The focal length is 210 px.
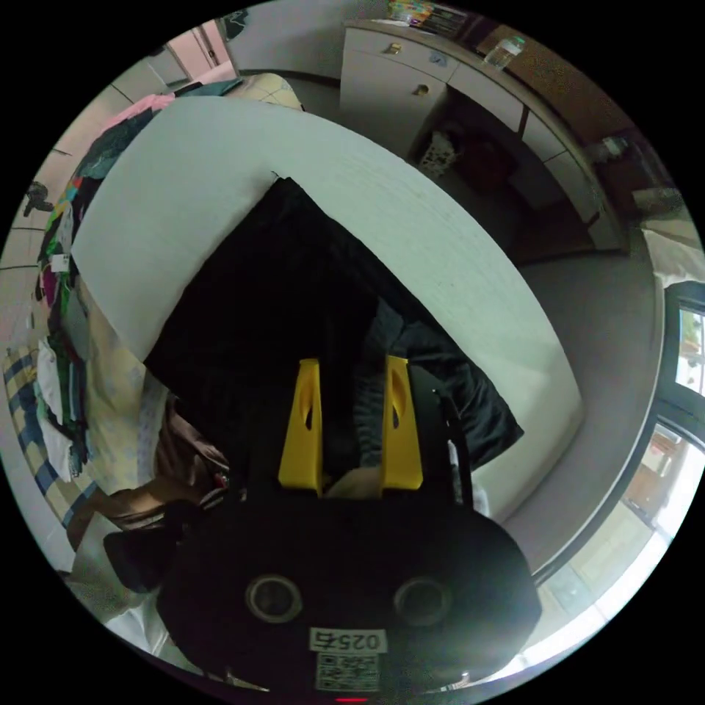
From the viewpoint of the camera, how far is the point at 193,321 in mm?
219

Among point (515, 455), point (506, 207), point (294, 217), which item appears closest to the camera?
point (294, 217)

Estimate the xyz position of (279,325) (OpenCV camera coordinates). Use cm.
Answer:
(-8.9, -3.9, 23.1)

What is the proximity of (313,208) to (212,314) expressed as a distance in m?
0.18

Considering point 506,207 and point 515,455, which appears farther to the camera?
point 506,207

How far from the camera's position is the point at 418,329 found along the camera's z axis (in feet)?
0.79

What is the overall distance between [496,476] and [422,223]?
0.49 meters

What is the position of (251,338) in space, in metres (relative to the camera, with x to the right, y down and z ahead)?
(-0.126, -0.024, 0.232)

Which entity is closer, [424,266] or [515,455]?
[424,266]

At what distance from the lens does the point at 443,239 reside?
228 millimetres

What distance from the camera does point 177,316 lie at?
0.703ft

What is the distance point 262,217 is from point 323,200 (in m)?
0.08

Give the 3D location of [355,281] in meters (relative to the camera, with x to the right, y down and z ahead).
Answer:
(0.000, -0.088, 0.226)

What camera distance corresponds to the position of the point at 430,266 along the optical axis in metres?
0.23

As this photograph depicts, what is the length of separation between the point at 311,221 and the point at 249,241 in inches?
3.07

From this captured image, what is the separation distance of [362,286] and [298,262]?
79mm

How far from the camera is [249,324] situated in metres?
0.23

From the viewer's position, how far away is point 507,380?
28.6 cm

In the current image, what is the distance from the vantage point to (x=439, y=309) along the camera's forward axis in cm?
24.7

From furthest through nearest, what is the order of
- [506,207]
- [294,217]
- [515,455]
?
1. [506,207]
2. [515,455]
3. [294,217]

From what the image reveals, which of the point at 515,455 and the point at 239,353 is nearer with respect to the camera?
the point at 239,353

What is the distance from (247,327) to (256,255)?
8.7 centimetres

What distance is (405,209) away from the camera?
8.49 inches
